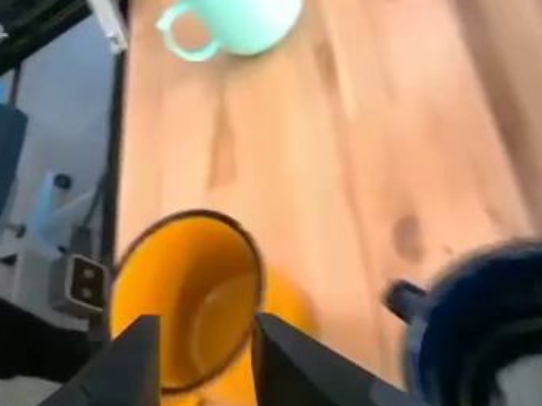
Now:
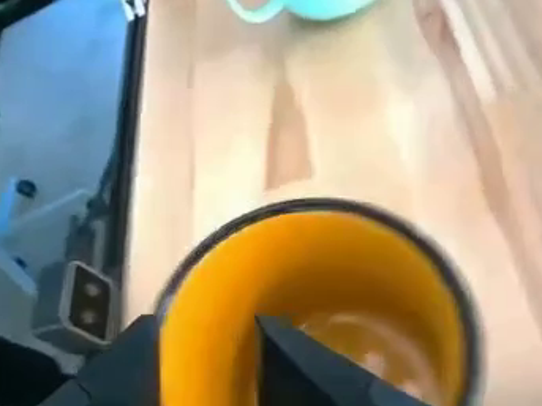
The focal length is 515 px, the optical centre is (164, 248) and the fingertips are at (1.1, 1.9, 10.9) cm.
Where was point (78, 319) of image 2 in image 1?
[79, 295]
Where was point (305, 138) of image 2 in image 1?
[234, 150]
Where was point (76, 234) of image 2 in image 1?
[77, 233]
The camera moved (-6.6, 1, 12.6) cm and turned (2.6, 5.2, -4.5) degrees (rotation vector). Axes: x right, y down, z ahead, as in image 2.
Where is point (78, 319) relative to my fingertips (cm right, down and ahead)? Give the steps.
In image 1: (79, 295)
Lens distortion: small
Without the rotation = (79, 295) rotated by (-2.6, -5.2, 4.5) degrees = (25, 311)
Disparity in x = 25 - 78 = -53 px
Pixels from centre = 25 - 164 = -139 px
Depth = (focal length * move right - pixels from centre * move ahead) / disparity = (515 * (-6.6) - (-139) * 12.6) / (-53) = (-3399 - (-1751.4)) / (-53) = -1647.6 / (-53) = 31.1 cm
Right of the camera = (x - centre x) * depth / focal length = (78 - 164) * 31.1 / 515 = -5.2 cm
Down from the camera = (y - centre y) * depth / focal length = (319 - 248) * 31.1 / 515 = 4.3 cm
From the fingertips = (right, down, depth) - fingertips = (-5.2, 4.3, 31.1) - (1.1, 1.9, 10.9) = (-6.3, 2.4, 20.2) cm
Between the fingers? no
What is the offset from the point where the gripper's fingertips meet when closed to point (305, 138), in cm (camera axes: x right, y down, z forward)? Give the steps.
In image 1: (234, 150)
Lens distortion: small
Without the rotation = (234, 150) rotated by (-2.6, -5.2, 4.5) degrees = (193, 179)
Disparity in x = 193 - 305 = -112 px
Pixels from centre = 193 - 164 = 29 px
Depth = (focal length * move right - pixels from centre * move ahead) / disparity = (515 * (-6.6) - 29 * 12.6) / (-112) = (-3399 - 365.4) / (-112) = -3764.4 / (-112) = 33.6 cm
Right of the camera ≈ 9.3 cm
Down from the camera ≈ -7.3 cm
From the fingertips = (right, down, depth) - fingertips = (9.3, -7.3, 33.6) - (1.1, 1.9, 10.9) = (8.2, -9.2, 22.7) cm
Between the fingers? no
